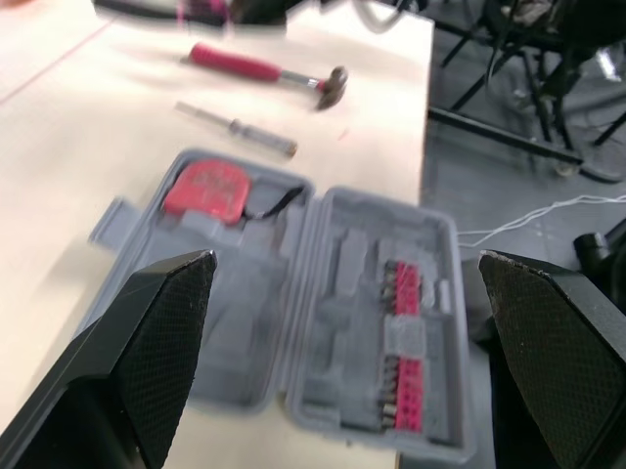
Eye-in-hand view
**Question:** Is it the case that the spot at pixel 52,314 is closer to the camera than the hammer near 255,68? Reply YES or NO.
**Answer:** YES

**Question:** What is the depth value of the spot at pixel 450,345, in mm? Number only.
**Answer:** 275

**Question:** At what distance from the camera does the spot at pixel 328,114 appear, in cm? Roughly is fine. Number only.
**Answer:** 43

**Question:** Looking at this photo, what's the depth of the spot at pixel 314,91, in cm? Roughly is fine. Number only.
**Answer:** 45

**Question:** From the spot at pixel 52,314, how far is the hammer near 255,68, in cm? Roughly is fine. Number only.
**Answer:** 32

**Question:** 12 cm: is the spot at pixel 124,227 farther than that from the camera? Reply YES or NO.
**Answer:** YES

